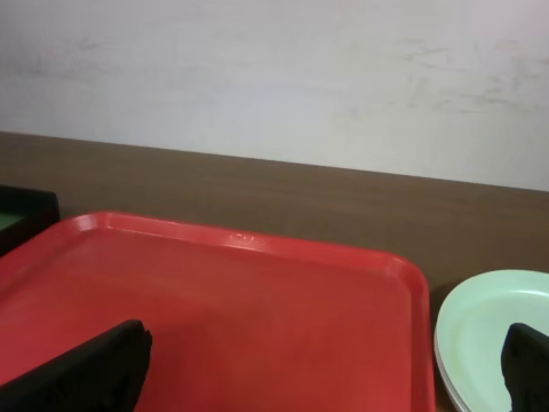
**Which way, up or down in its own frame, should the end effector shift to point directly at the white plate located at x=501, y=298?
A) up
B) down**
B) down

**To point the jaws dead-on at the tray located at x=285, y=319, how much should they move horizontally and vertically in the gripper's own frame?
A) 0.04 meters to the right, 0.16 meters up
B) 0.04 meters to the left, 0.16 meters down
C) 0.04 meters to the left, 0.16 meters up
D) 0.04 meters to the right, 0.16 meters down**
B) 0.04 meters to the left, 0.16 meters down

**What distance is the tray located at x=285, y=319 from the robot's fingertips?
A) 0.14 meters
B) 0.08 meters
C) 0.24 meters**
C) 0.24 meters

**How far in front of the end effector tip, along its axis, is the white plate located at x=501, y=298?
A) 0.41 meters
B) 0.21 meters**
B) 0.21 meters

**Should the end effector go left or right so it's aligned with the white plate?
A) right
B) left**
A) right

